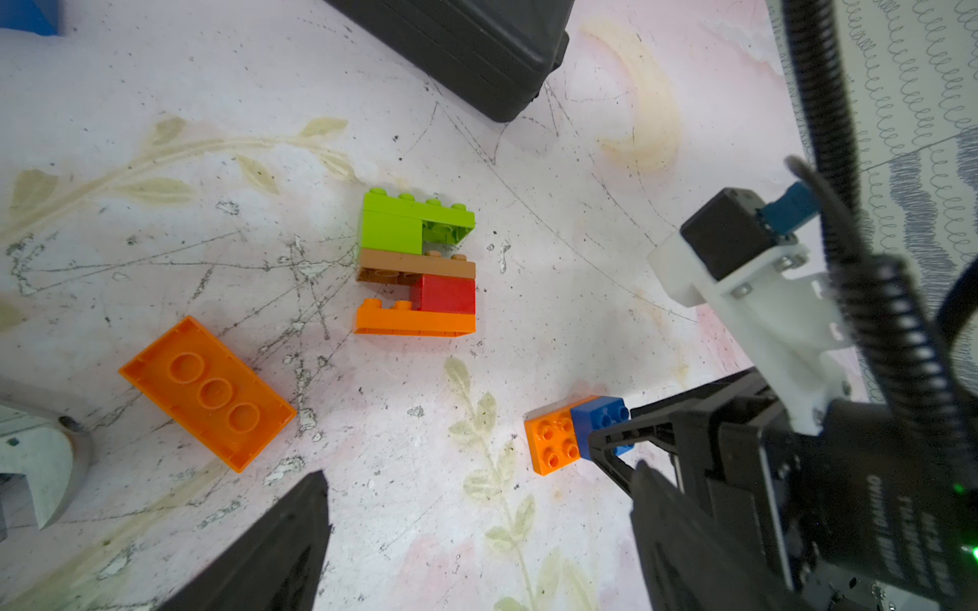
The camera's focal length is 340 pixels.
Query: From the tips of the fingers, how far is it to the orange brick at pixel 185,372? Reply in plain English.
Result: The gap between the jaw tips and the orange brick at pixel 185,372 is about 0.146 metres.
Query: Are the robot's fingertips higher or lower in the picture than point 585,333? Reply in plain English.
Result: In the picture, the robot's fingertips appear lower than point 585,333.
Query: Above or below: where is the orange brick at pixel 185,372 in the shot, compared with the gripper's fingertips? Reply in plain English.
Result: In the shot, the orange brick at pixel 185,372 is above the gripper's fingertips.
